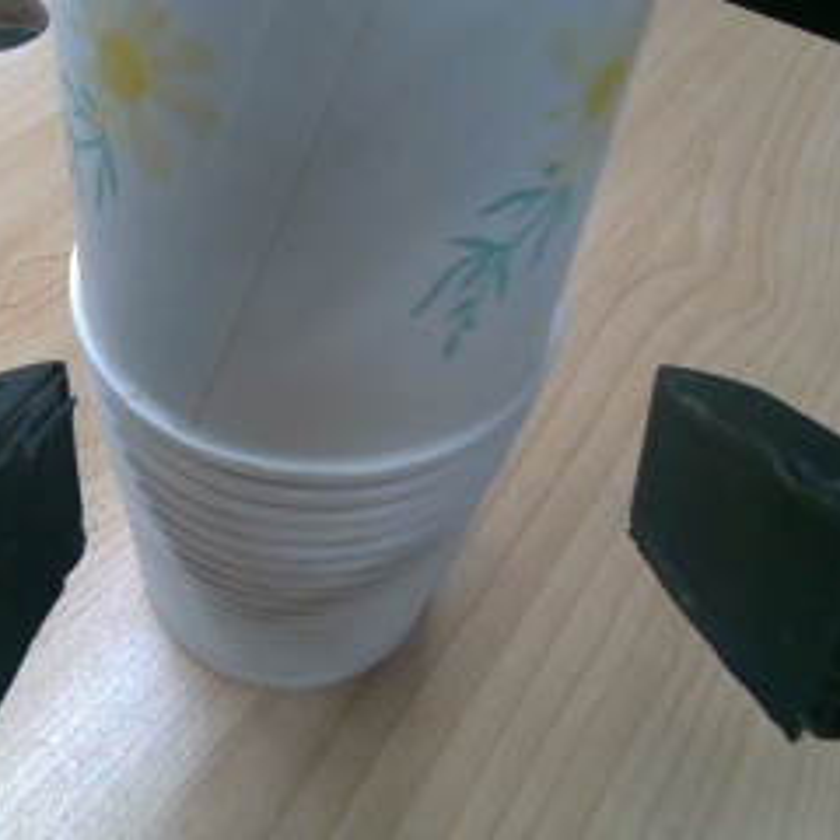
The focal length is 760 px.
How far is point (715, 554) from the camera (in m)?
0.087
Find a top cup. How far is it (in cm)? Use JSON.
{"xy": [341, 148], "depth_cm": 5.8}
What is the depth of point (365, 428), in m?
0.081
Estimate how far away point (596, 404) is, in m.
0.225
